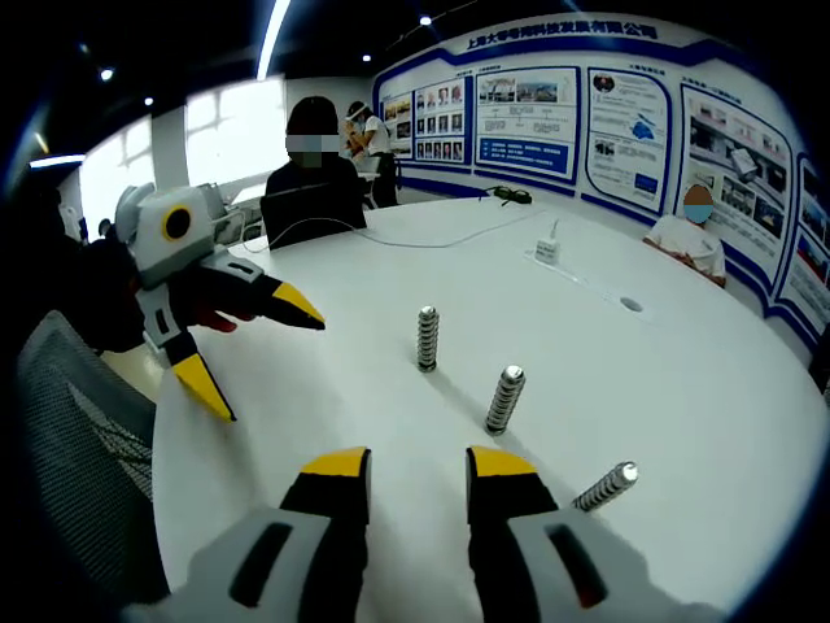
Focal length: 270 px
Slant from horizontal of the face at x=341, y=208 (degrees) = 81
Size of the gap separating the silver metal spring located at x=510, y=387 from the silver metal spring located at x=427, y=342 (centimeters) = 6.7
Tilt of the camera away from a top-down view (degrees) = 57
